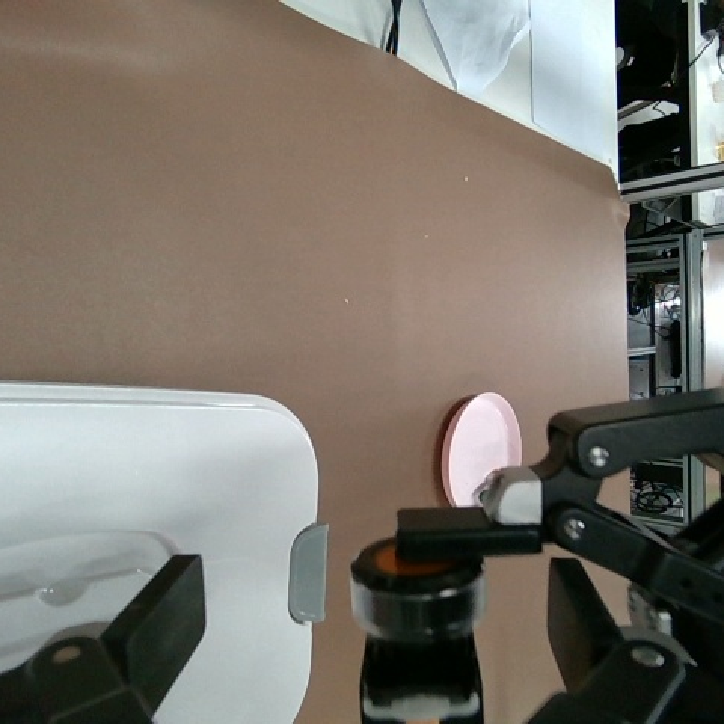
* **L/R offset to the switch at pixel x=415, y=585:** right by 1 centimetre
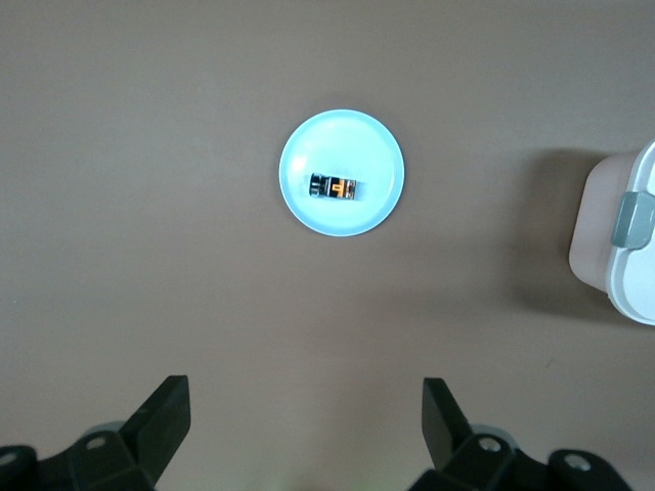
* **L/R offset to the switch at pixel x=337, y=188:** right by 2 centimetres
